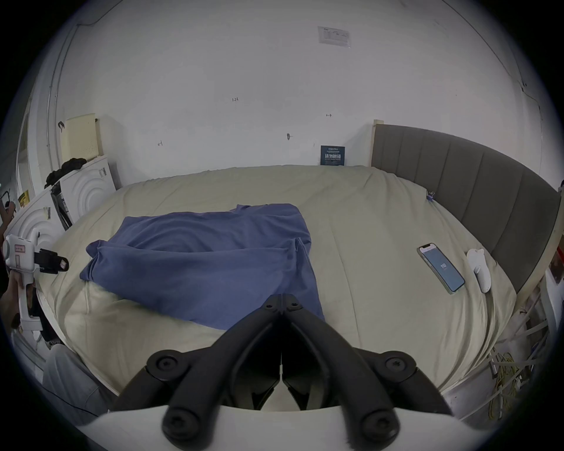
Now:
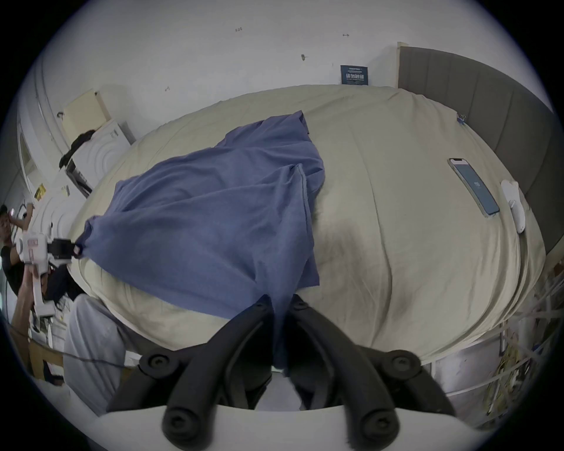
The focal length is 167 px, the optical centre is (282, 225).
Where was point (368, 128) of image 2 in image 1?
[347, 229]
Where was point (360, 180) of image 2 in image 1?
[342, 290]
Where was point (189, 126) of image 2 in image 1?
[178, 195]
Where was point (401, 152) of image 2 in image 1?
[377, 252]
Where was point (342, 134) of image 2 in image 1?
[325, 238]
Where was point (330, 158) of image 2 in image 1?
[316, 266]
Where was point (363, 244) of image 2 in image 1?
hidden
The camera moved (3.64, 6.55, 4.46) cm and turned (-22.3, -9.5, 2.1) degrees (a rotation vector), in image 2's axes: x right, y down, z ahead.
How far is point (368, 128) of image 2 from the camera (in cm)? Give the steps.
Same point in image 1: (347, 229)
Lens distortion: too large to triangulate
Estimated depth ~ 28.7 cm
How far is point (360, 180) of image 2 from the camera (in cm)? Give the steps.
Same point in image 1: (342, 290)
Lens distortion: too large to triangulate
Estimated depth ~ 21.3 cm
